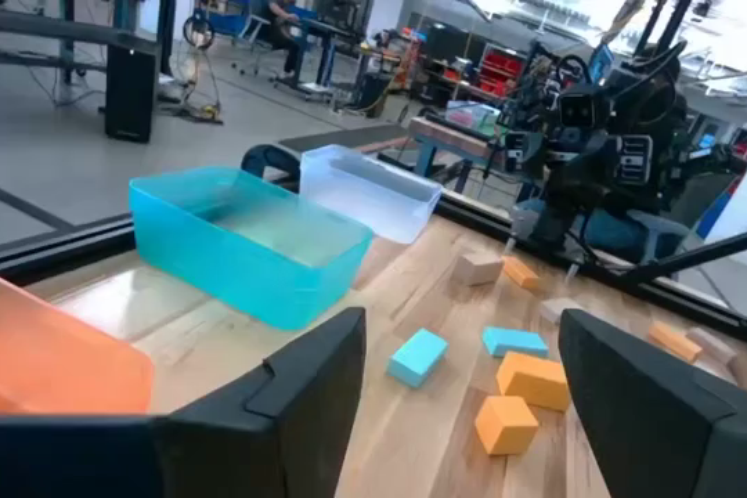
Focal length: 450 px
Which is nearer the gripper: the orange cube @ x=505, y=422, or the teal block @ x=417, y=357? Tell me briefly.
The orange cube — that one's closer.
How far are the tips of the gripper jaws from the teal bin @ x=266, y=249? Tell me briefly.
Looks like 26.1 centimeters.
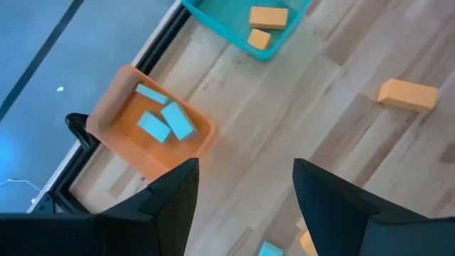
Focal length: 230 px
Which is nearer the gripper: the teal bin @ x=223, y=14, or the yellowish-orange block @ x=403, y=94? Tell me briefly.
The yellowish-orange block — that one's closer.
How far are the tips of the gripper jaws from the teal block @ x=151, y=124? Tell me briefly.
Looks like 33.0 centimeters.
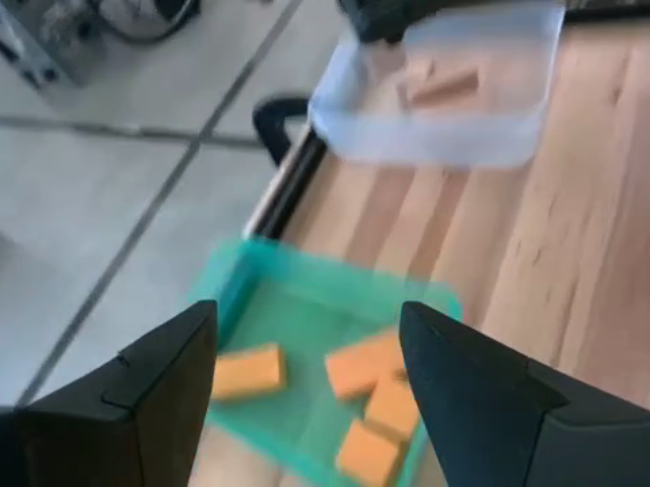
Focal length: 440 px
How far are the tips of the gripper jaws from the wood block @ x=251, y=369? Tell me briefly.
Looks like 23.2 centimeters.
